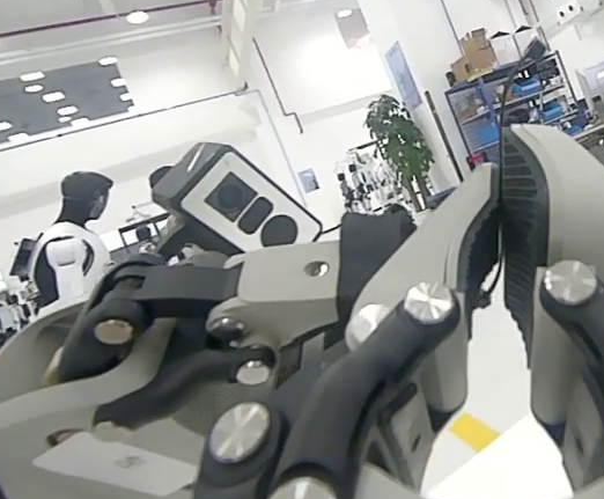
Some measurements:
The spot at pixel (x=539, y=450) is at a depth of 0.50 metres.
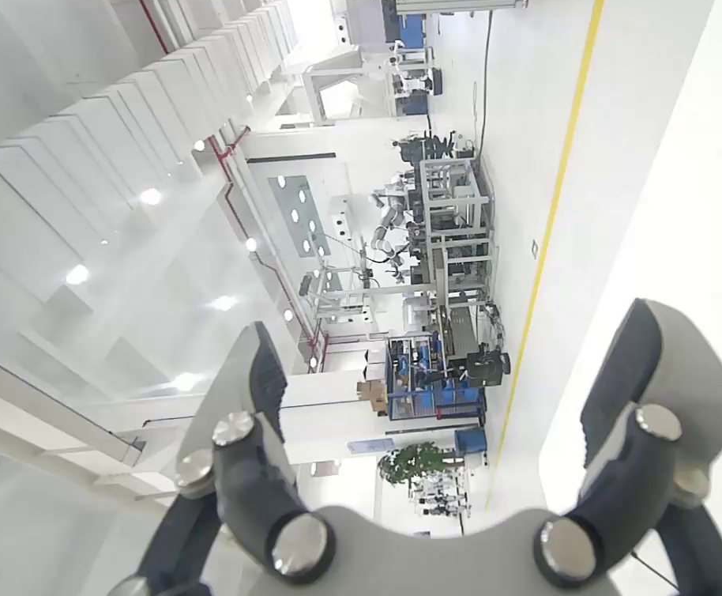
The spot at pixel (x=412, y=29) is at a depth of 9.09 metres.
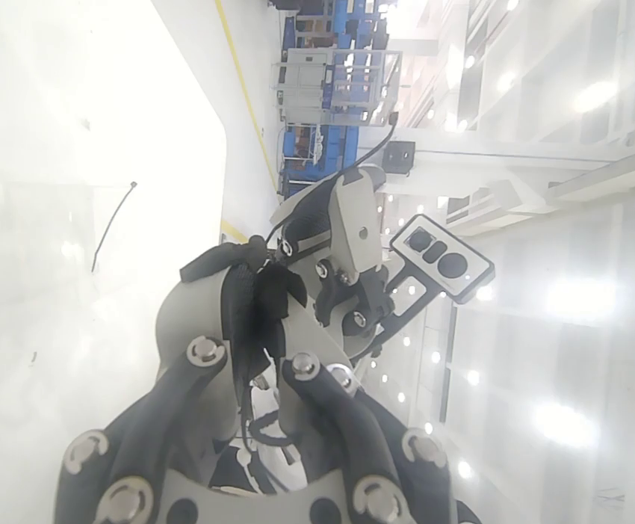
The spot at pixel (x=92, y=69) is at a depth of 0.29 metres.
